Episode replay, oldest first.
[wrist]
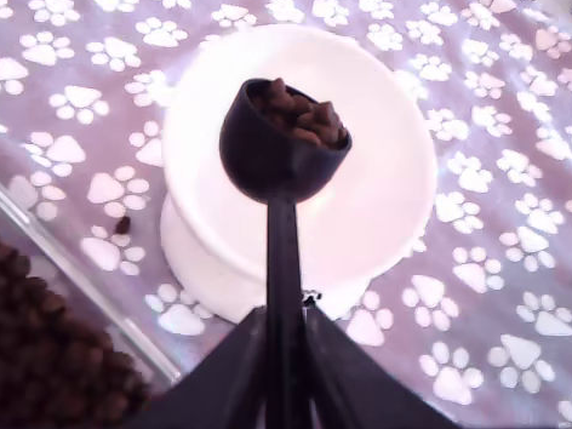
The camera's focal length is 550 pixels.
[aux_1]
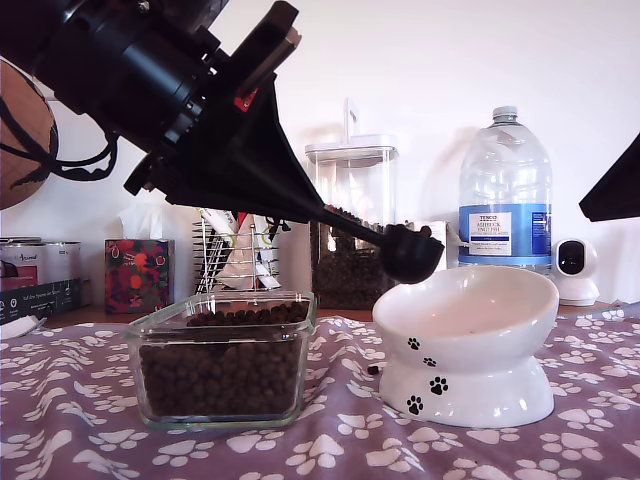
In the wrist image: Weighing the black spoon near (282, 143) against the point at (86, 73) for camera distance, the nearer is the black spoon near (282, 143).
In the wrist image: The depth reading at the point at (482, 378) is 28.8 centimetres.
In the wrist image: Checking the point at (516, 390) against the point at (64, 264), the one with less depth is the point at (64, 264).
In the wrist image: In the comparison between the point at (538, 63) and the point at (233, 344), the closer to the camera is the point at (233, 344).
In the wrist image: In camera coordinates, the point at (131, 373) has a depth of 19.8 centimetres.
